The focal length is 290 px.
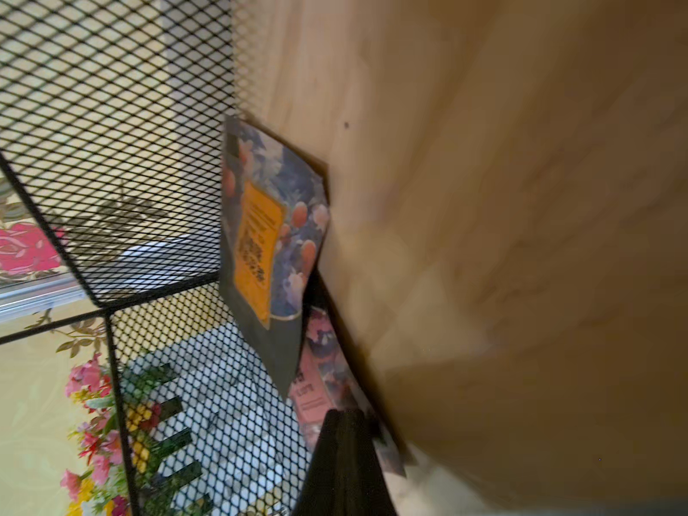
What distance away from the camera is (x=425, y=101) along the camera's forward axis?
1.94 inches

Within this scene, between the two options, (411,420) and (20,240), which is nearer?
(411,420)

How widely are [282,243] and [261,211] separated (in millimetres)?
16

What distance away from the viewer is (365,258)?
0.08m

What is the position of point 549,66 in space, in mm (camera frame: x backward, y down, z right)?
(-37, -23, 26)

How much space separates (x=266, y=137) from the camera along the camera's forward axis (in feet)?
0.31

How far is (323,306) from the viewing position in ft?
0.34

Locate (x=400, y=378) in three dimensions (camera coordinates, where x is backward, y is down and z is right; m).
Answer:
(-0.080, 0.031, 0.015)

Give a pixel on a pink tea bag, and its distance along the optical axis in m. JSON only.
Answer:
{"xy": [314, 379], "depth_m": 0.111}

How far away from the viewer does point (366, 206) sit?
7.0 cm

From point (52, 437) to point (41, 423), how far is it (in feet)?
0.09

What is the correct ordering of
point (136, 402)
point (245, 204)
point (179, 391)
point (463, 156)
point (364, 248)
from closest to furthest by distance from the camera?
point (463, 156) < point (364, 248) < point (245, 204) < point (136, 402) < point (179, 391)

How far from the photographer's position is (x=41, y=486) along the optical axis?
423mm

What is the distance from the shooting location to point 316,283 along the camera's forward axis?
0.341 ft

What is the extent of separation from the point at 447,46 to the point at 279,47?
56 mm

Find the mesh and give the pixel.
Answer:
(141,178)

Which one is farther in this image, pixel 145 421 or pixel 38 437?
pixel 38 437

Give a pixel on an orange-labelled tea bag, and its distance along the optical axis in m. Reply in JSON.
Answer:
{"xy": [265, 241], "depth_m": 0.110}

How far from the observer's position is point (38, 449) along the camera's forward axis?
0.44 metres

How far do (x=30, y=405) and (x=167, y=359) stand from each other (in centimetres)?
32.9
